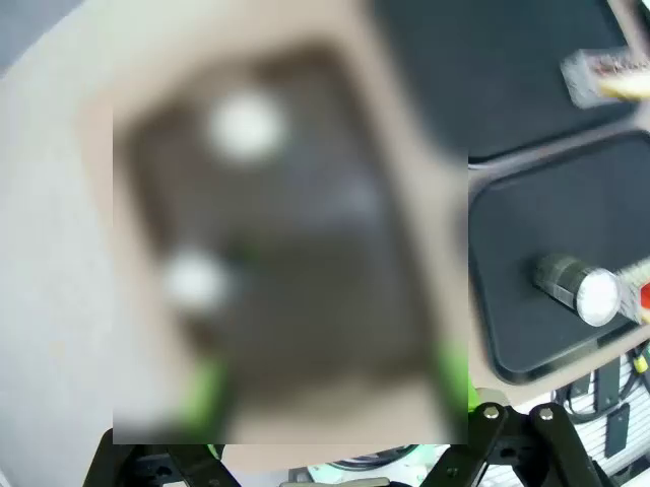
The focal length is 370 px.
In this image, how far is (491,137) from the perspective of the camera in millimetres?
362

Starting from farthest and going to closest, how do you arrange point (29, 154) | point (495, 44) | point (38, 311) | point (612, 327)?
1. point (38, 311)
2. point (29, 154)
3. point (612, 327)
4. point (495, 44)

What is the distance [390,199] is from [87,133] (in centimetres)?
39.9

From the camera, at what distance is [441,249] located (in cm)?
38.9

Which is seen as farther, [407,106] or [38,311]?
[38,311]

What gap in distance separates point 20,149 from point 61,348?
0.327 metres

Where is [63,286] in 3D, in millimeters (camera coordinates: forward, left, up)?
(450, 389, -57)

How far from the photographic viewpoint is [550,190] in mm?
365

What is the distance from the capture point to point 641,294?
1.057 feet

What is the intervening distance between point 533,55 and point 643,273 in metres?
0.307

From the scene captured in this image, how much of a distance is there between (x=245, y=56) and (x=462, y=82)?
9.56 inches

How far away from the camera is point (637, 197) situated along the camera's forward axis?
353 millimetres

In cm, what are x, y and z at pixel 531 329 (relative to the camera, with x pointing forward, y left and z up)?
(39.6, -25.4, -10.0)

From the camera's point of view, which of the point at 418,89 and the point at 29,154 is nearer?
the point at 418,89

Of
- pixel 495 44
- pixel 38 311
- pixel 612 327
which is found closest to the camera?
pixel 495 44

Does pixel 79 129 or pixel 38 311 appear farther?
pixel 38 311

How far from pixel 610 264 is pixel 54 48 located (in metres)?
0.841

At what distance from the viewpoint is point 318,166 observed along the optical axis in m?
0.384

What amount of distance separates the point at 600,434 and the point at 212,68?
99.9 cm

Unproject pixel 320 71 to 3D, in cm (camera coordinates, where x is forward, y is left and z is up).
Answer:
(36.6, 0.5, 19.0)

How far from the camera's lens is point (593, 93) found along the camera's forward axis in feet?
0.993

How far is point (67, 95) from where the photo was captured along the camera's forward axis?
397mm

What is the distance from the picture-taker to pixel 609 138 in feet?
1.130
